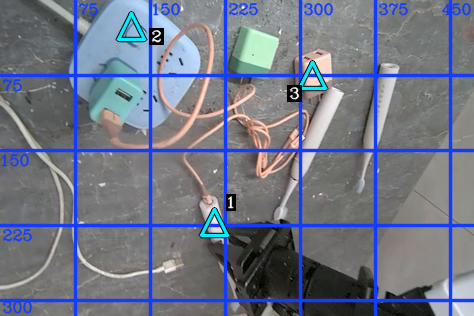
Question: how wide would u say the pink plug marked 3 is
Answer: about 4.4 cm

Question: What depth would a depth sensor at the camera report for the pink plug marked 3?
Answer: about 34.7 cm

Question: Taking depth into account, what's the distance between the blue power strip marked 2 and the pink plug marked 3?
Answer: about 20.9 cm

